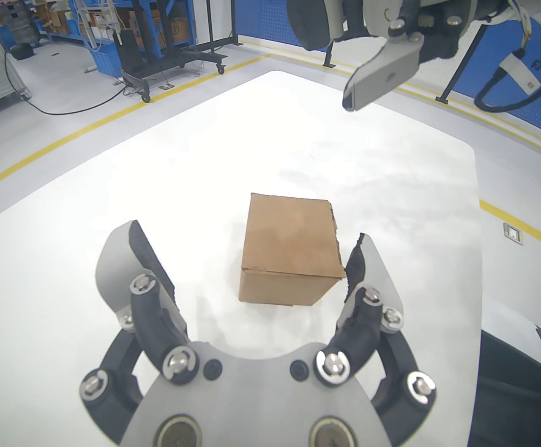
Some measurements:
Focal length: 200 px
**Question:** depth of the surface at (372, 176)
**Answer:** 14.0 in

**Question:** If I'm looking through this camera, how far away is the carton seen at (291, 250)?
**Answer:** 6.4 in

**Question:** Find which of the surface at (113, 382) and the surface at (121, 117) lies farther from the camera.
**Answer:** The surface at (121, 117)

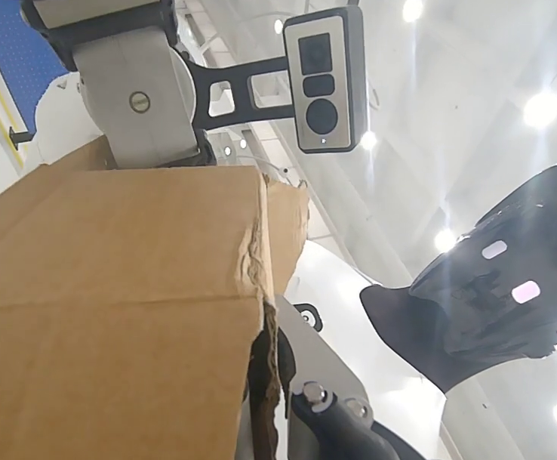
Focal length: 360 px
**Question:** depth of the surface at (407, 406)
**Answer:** 11.9 in

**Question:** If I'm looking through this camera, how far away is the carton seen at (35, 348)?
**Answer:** 2.6 in

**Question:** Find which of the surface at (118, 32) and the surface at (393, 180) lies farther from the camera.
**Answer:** The surface at (393, 180)

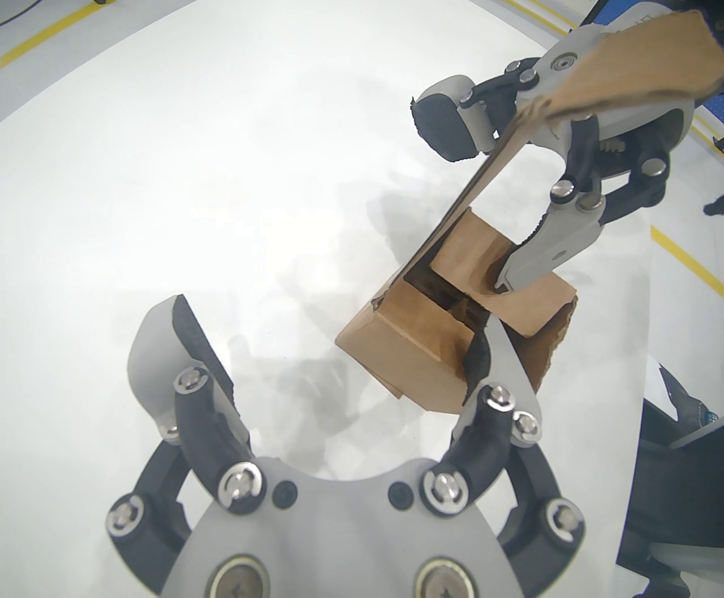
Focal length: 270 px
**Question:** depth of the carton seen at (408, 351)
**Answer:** 5.2 in

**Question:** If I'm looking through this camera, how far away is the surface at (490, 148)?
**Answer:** 7.1 in

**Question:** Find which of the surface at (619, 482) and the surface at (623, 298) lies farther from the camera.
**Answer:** The surface at (623, 298)

